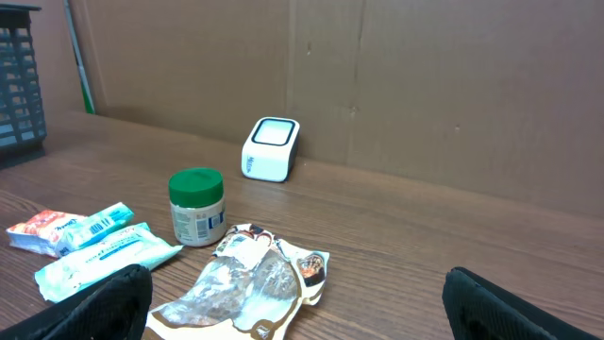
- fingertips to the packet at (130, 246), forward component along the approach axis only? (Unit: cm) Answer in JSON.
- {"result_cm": 20.4}
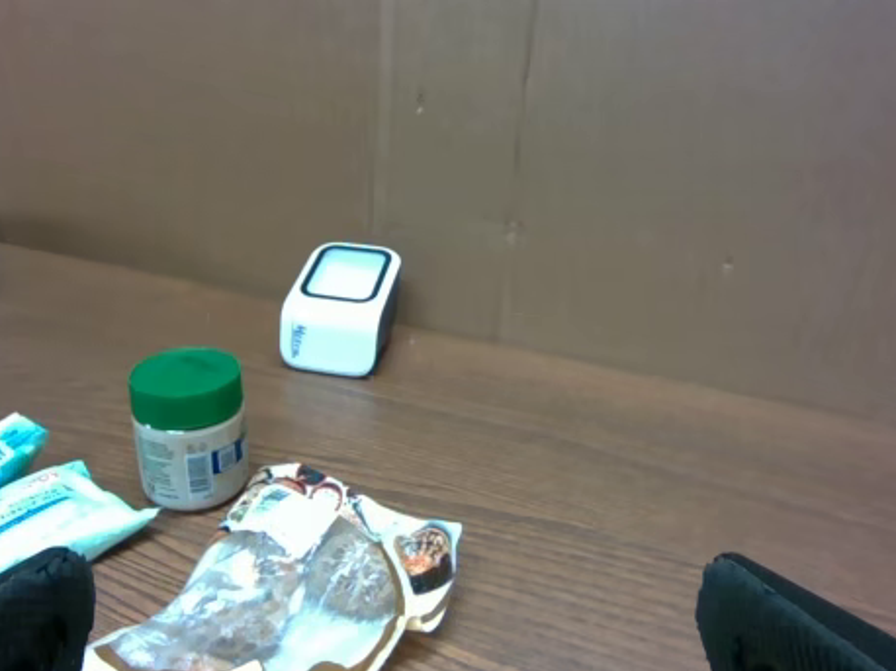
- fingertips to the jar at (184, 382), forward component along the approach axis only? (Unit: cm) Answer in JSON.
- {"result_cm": 25.5}
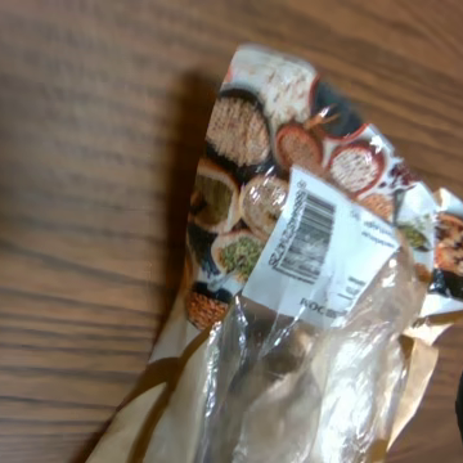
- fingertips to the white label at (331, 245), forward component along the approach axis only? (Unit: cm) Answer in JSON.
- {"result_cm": 3.9}
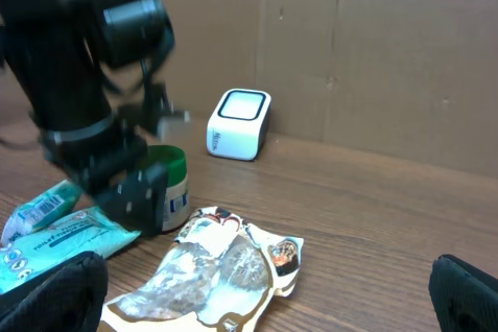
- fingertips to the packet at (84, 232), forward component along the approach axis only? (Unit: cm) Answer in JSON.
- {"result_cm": 20.3}
